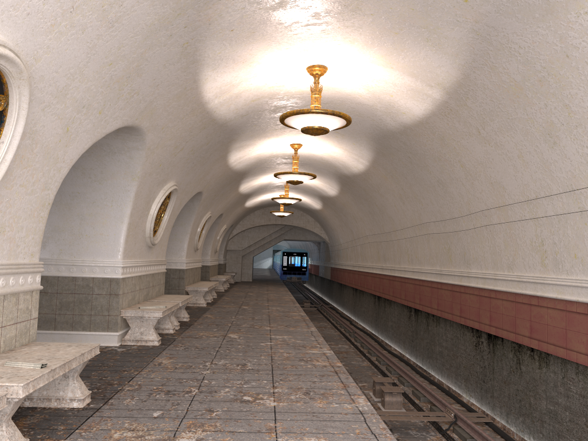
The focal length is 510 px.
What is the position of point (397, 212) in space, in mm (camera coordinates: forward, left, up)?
(12334, -2497, 202)

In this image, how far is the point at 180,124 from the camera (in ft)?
23.7

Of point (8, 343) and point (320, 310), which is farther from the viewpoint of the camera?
point (320, 310)

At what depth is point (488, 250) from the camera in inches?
312

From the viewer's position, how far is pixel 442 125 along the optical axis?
741 cm

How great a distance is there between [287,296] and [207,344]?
10379mm

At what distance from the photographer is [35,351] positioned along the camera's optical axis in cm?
419

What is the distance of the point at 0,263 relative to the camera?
4004 mm

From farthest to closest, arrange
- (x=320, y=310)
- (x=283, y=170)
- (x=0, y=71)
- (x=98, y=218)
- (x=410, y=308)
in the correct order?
(x=320, y=310), (x=283, y=170), (x=410, y=308), (x=98, y=218), (x=0, y=71)

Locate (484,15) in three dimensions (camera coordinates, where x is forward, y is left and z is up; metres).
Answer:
(4.82, -1.80, 1.94)

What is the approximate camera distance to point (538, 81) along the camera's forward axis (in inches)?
201

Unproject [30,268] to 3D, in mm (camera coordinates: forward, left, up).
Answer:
(4544, 2349, -428)

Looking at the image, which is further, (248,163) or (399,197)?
(248,163)

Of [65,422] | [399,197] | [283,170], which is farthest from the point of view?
[283,170]

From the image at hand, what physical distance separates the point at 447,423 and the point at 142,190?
5.71 meters

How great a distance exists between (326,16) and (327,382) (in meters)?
4.02

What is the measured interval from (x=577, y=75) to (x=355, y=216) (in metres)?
12.6

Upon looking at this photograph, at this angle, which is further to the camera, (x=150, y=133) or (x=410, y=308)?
(x=410, y=308)

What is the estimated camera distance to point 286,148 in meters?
12.3

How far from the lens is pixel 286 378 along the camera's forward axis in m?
5.69

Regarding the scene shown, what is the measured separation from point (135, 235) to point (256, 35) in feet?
12.6

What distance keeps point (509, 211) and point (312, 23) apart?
3.71m

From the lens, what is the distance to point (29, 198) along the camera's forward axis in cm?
435
